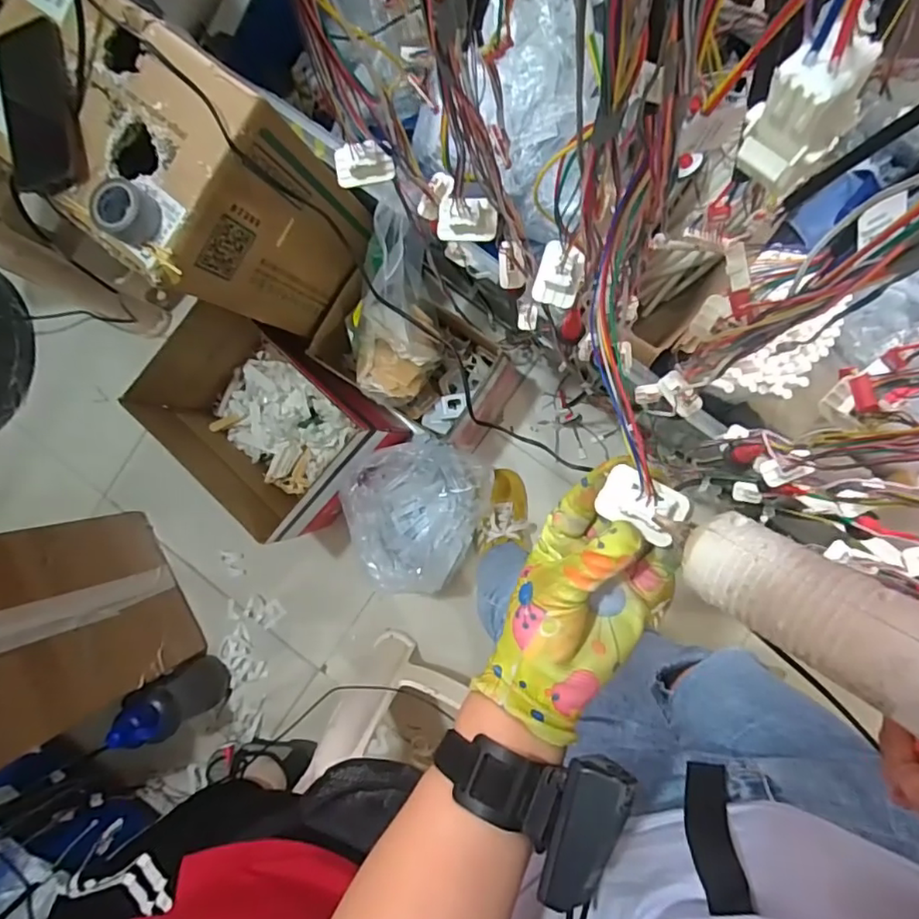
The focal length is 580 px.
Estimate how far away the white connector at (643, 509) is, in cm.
28.8
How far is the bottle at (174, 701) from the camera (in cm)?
108.3
